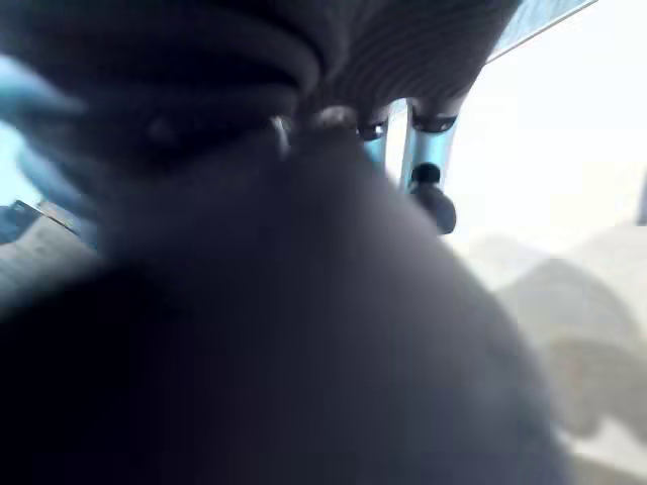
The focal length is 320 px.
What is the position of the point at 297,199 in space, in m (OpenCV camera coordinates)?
(-0.002, -0.013, 0.069)

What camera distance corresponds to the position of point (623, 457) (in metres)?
0.20

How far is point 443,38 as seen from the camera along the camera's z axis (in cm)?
8.2

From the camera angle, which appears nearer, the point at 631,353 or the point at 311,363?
the point at 311,363

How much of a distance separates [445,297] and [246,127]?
0.05 meters

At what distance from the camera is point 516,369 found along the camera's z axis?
0.378ft

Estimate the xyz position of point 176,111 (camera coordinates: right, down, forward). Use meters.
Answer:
(-0.021, -0.024, 0.051)

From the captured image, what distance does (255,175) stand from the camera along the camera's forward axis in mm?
64

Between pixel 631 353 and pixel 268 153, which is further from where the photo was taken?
pixel 631 353

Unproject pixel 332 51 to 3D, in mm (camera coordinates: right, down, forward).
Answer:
(6, -50, 76)

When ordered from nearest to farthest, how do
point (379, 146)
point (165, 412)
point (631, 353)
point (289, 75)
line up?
point (165, 412)
point (289, 75)
point (379, 146)
point (631, 353)

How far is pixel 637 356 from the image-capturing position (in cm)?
20.7

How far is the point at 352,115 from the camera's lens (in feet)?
0.34

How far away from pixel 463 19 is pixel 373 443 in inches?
4.00

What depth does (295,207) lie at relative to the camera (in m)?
0.07

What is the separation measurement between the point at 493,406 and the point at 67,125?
0.10 metres

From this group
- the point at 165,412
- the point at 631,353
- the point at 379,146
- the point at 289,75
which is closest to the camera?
the point at 165,412

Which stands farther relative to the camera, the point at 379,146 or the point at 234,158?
the point at 379,146

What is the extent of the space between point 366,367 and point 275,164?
44 mm

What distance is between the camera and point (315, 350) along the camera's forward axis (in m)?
0.06

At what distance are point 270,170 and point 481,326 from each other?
61 mm

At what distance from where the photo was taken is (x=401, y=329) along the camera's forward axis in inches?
2.37

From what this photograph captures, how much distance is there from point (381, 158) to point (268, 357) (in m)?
0.09
